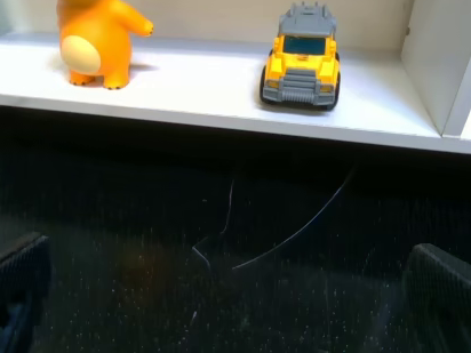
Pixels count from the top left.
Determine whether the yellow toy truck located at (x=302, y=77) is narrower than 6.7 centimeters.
Yes.
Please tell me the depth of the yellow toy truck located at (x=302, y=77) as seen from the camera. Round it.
Approximately 28 centimeters.
